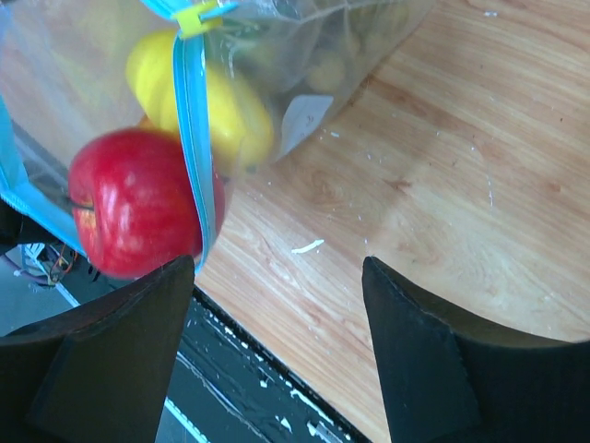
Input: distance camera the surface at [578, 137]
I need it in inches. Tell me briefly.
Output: Along the camera's viewing axis, the surface at [578, 137] is 10.2 inches out.
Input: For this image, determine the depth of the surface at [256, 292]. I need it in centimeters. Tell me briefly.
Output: The estimated depth of the surface at [256, 292] from the camera is 36.1 centimeters.
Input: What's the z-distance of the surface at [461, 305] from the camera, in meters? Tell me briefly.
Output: Along the camera's viewing axis, the surface at [461, 305] is 0.289 meters out.
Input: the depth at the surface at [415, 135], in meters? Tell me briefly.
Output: The surface at [415, 135] is at a depth of 0.301 meters.
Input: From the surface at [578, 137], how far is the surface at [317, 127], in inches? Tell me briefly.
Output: The surface at [578, 137] and the surface at [317, 127] sit about 7.9 inches from each other.
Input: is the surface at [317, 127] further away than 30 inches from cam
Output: No.
